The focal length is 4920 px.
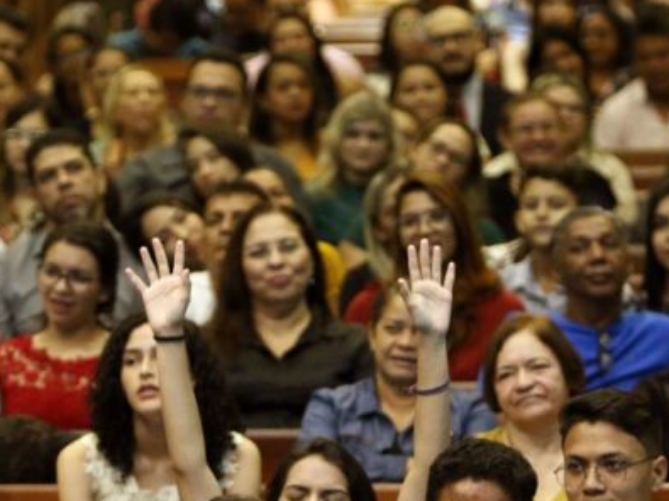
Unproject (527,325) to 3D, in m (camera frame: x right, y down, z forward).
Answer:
(0.36, 0.14, 9.28)

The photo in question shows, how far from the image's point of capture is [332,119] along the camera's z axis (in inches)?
550

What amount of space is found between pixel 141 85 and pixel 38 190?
1.69 meters

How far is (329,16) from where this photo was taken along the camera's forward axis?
813 inches

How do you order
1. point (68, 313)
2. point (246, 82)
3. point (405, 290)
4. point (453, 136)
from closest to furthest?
point (405, 290), point (68, 313), point (453, 136), point (246, 82)

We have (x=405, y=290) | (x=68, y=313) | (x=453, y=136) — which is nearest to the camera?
(x=405, y=290)

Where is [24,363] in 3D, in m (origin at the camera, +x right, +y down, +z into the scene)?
(-0.68, 0.25, 10.76)

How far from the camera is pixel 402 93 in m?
15.5

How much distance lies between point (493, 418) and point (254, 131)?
5613mm

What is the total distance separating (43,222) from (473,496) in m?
5.35

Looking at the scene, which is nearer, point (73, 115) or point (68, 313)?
point (68, 313)

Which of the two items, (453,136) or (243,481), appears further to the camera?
(453,136)

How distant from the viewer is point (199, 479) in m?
8.37

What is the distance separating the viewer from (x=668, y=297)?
1164cm

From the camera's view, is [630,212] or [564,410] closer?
[564,410]

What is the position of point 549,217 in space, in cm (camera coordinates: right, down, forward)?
(53, -8, 1219)

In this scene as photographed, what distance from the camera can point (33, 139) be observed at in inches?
526

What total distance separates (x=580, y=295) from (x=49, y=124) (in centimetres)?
446

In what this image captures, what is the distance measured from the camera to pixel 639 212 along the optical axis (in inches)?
555

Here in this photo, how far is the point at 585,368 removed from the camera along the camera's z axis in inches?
414

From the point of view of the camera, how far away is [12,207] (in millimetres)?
14317

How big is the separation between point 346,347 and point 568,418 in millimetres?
2648

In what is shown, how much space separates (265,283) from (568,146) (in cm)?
369
